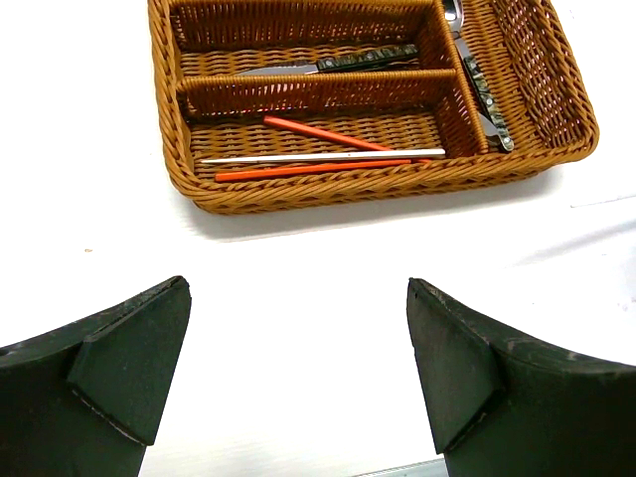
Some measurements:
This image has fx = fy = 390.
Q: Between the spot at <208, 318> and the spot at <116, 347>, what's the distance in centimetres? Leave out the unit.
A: 23.7
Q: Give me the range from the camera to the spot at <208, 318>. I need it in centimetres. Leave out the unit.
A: 32.5
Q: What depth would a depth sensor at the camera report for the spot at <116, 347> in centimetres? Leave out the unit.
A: 9.4
